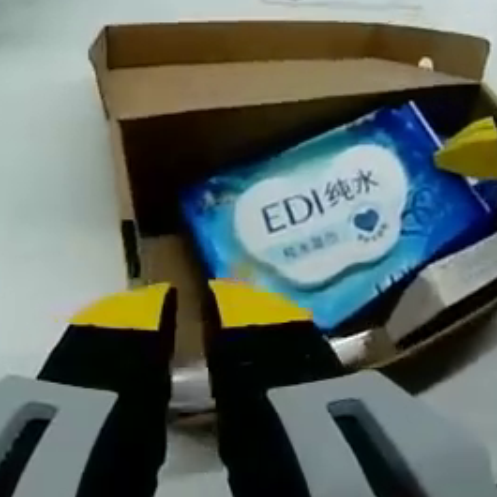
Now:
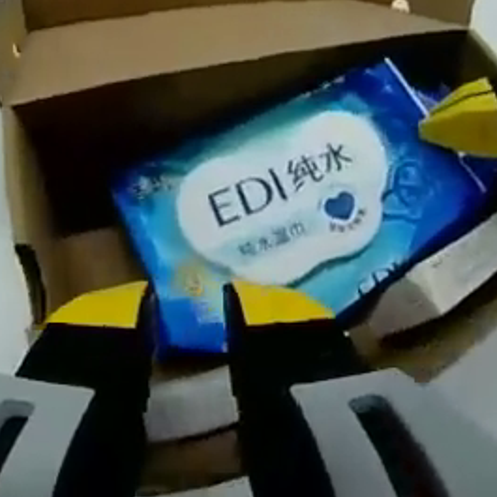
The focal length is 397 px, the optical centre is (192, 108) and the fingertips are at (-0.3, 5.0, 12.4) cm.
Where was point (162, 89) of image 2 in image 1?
[227, 120]
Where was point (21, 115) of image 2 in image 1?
[124, 129]
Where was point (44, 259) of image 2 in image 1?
[140, 253]
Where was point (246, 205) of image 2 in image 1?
[291, 217]
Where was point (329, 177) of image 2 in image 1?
[359, 197]
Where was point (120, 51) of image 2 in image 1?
[196, 90]
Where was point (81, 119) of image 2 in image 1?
[159, 141]
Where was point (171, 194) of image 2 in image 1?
[230, 207]
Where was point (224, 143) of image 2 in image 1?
[275, 167]
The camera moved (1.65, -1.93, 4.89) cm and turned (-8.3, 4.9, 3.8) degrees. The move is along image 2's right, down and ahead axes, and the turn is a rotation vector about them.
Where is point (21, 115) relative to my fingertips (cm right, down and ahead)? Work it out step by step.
Match in image 1: (124, 129)
Lens distortion: too large to triangulate
Depth by eye: about 15.6 cm
Right of the camera: about -7.2 cm
Down from the camera: about 0.3 cm
From the fingertips = (right, down, depth) - fingertips = (-7.2, 0.3, 15.6) - (-0.3, 5.0, 12.4) = (-6.9, -4.7, 3.2) cm
Is that point where the fingertips would close? no
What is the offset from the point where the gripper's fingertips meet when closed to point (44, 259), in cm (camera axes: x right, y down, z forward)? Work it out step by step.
Match in image 1: (140, 253)
Lens distortion: too large to triangulate
Depth by eye: about 13.4 cm
Right of the camera: about -5.6 cm
Down from the camera: about 5.7 cm
From the fingertips = (right, down, depth) - fingertips = (-5.6, 5.7, 13.4) - (-0.3, 5.0, 12.4) = (-5.3, 0.7, 1.0) cm
Is that point where the fingertips would close? no
